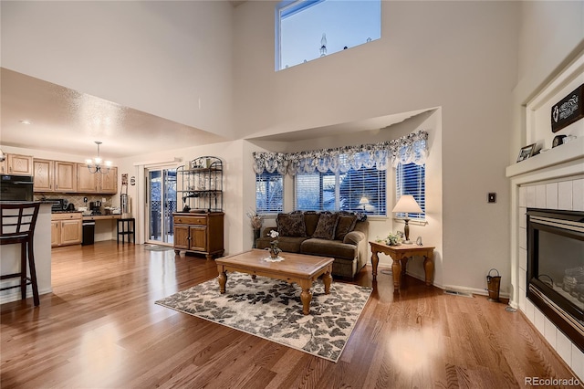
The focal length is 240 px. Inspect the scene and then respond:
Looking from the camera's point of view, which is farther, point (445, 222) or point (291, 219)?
point (291, 219)

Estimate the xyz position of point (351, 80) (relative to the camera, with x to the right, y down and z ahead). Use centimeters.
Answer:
(93, -176, 378)

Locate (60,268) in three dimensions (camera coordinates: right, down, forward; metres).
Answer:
(-3.89, 1.24, 4.11)

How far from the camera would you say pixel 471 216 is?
2994 millimetres

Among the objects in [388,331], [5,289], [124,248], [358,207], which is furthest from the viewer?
[124,248]

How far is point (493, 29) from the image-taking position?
9.48ft

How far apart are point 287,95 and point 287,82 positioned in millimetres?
231

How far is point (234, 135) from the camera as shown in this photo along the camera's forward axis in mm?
4945

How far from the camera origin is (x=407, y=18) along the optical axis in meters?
3.37

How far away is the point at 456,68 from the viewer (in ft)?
10.1

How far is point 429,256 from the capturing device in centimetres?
323

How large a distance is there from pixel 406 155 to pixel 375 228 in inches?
55.4

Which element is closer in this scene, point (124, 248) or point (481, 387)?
point (481, 387)

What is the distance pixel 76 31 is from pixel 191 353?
138 inches

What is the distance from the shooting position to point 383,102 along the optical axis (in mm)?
3525

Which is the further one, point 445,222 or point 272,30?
point 272,30

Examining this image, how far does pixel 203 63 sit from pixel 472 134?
4.29 m

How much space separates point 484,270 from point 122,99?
496 centimetres

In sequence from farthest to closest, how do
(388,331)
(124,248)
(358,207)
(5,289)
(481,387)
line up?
(124,248) > (358,207) > (5,289) > (388,331) > (481,387)

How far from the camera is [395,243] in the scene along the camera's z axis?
3375mm

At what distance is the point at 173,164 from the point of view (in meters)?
5.97

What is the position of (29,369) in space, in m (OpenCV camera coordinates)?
(-1.79, 1.19, 1.67)

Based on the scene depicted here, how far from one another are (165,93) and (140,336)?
3203 mm
